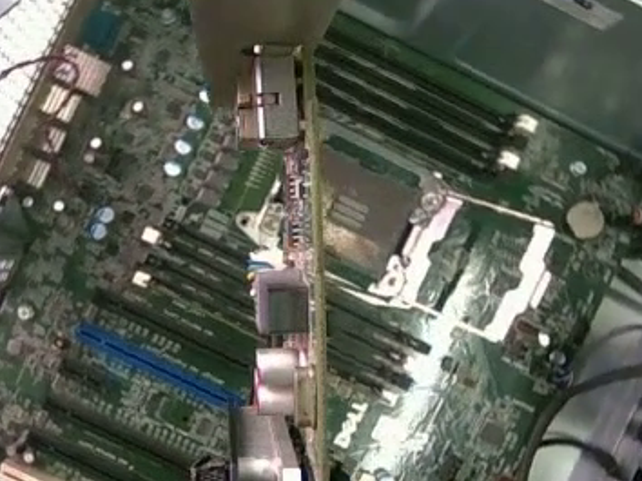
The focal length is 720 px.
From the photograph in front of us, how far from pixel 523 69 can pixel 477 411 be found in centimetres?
17.4

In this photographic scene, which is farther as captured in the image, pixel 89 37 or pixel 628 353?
pixel 628 353

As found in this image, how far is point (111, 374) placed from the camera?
359mm

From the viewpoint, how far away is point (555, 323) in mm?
391

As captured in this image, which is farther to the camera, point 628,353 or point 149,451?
point 628,353

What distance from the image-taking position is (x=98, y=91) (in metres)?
0.334

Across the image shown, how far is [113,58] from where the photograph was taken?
362 mm

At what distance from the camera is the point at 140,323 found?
1.163ft

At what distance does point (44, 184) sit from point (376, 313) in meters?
0.184

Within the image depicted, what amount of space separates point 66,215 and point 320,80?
5.85 inches

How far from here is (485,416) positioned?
1.264 ft

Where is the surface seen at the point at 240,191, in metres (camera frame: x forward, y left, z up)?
(0.370, 0.042, 0.025)

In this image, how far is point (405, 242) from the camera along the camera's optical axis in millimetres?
378

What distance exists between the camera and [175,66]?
0.367m

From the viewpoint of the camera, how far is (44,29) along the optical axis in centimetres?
30.2

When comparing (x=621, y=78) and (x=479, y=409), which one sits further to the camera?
(x=479, y=409)

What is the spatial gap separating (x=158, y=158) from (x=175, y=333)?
0.296 feet

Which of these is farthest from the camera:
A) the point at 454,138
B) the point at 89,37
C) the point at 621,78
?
the point at 454,138

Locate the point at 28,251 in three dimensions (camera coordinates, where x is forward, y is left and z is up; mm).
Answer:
(356, 152, -5)

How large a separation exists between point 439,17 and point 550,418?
0.211 metres

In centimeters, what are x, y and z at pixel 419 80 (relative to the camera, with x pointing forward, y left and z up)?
(38.0, -5.0, 8.2)

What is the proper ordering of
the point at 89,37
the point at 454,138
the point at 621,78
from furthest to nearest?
the point at 454,138
the point at 89,37
the point at 621,78

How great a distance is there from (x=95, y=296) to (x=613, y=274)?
274 mm
